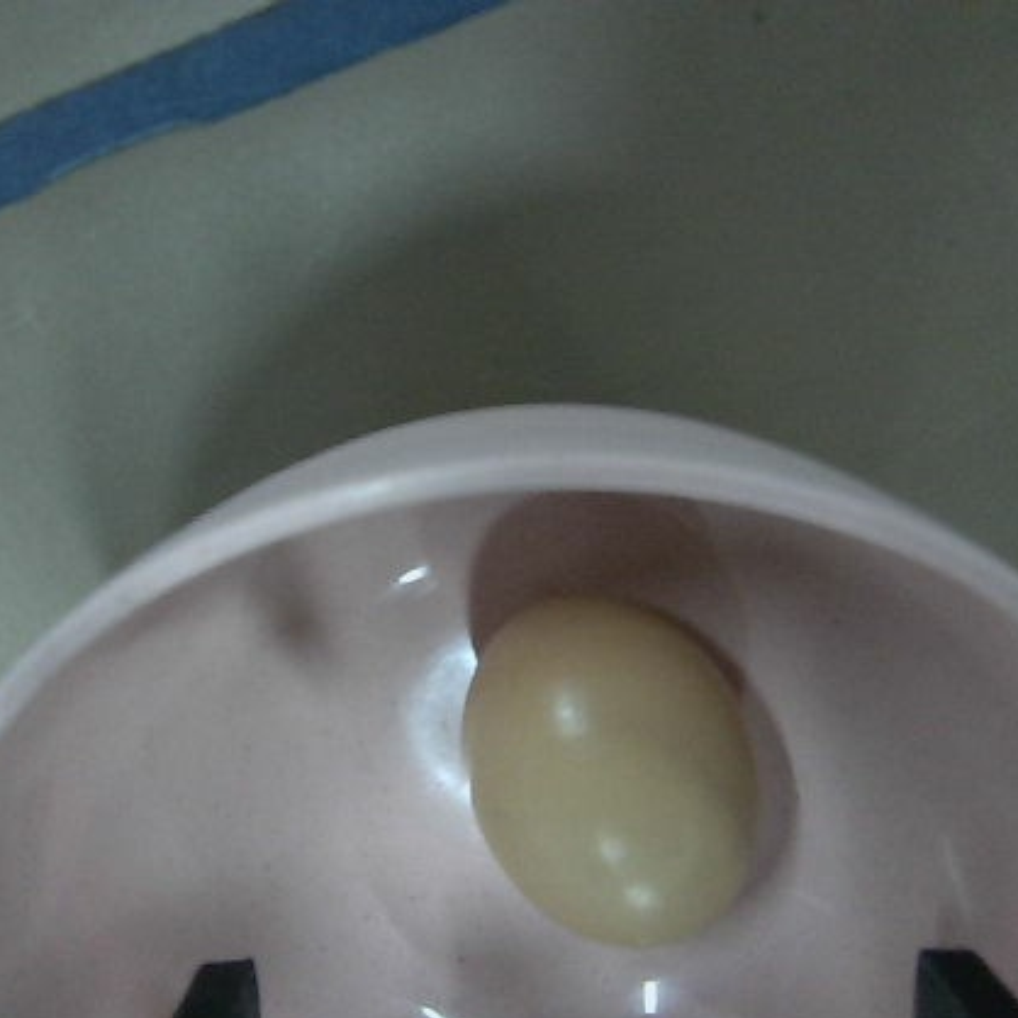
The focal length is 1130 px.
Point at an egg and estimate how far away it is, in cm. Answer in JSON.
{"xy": [607, 748], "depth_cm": 15.9}
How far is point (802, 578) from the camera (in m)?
0.168
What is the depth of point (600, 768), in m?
0.159
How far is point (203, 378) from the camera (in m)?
0.166
